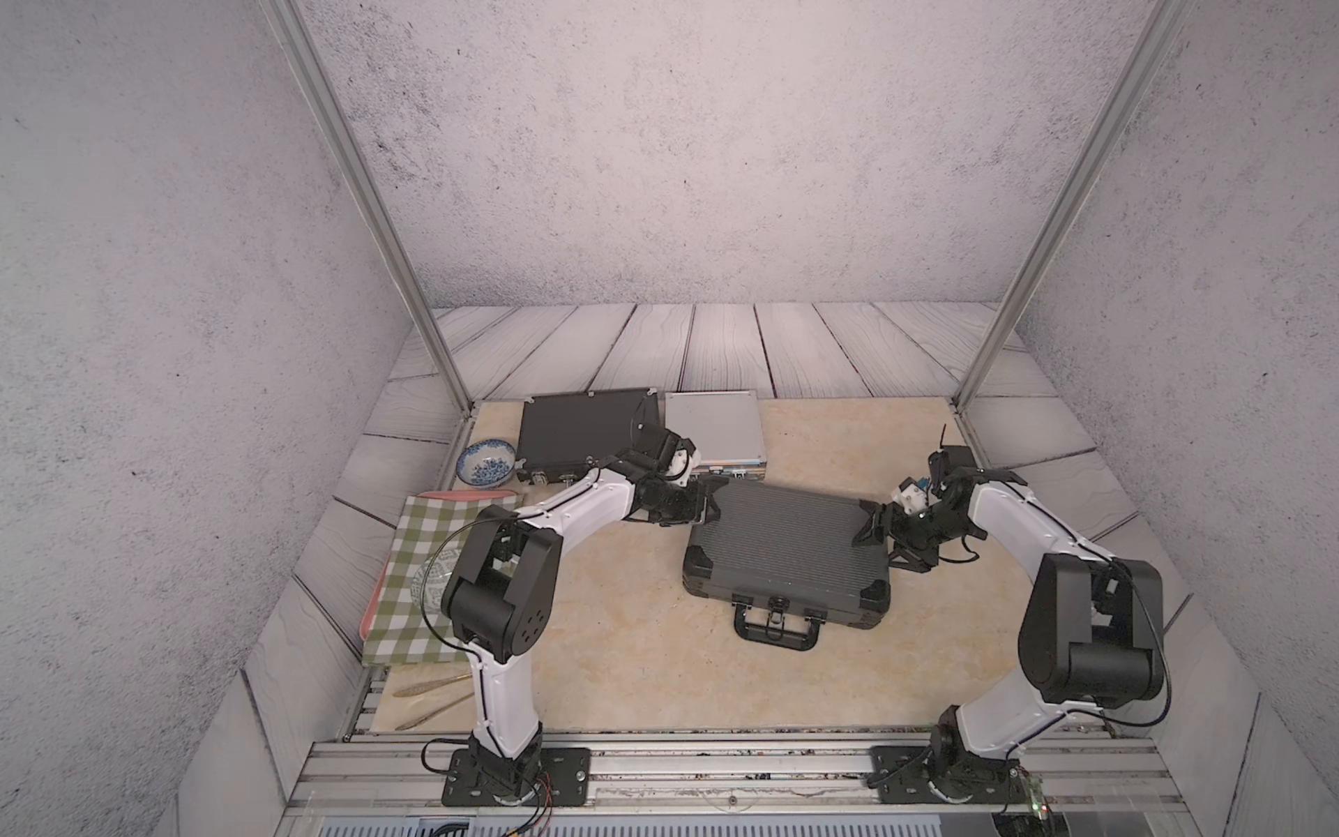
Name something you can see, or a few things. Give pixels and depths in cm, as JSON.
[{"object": "black carbon poker case", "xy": [564, 432], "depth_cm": 111.7}, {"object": "large black poker case", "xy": [789, 562], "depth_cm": 86.7}, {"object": "small silver poker case", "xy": [728, 427], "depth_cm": 110.9}, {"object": "pink cutting board", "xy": [476, 494], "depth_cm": 105.9}, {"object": "green checked cloth", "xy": [403, 634], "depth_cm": 86.8}, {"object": "blue floral ceramic bowl", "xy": [488, 463], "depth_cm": 110.4}]
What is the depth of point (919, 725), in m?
0.809
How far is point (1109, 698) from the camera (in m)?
0.479
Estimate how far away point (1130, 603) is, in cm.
46.6
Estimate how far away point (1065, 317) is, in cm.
93.8
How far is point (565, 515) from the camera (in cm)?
57.2
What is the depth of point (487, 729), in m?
0.611
